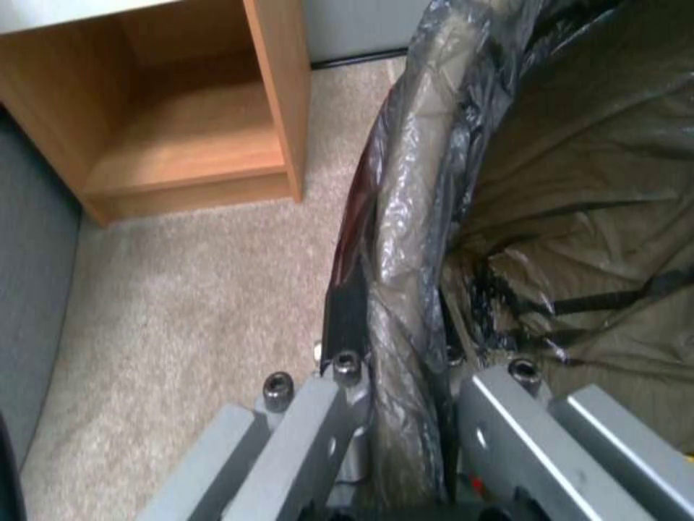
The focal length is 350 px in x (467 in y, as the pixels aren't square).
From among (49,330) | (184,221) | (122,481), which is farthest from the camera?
(184,221)

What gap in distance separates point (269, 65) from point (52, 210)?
424 mm

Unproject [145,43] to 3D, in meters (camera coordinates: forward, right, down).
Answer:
(0.759, -0.435, -0.356)

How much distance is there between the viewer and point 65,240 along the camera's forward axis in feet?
1.985

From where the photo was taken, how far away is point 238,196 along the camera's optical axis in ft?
2.133

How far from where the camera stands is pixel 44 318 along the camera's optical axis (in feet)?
1.779

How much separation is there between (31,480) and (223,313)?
0.296 metres

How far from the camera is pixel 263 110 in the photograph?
2.189 ft

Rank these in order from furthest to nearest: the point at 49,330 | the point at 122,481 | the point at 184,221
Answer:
the point at 184,221 → the point at 49,330 → the point at 122,481

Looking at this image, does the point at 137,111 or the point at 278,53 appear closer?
the point at 278,53

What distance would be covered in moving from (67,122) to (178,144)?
17.5 cm

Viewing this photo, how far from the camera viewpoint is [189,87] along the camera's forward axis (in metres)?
0.731

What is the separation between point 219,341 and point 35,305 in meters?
0.281

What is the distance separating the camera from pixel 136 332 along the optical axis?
566 mm

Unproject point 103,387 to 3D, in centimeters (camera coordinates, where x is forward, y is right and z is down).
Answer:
(53.0, -36.8, 14.1)

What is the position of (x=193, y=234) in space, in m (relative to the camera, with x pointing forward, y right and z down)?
(0.644, -0.279, -0.038)

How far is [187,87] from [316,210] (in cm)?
35.9

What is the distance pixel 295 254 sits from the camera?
59.0 cm

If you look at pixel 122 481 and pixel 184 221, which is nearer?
pixel 122 481

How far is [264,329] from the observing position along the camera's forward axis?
1.755 feet

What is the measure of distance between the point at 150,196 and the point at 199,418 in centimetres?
33.4

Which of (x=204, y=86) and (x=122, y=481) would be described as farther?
(x=204, y=86)

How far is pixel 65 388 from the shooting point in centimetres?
53.5
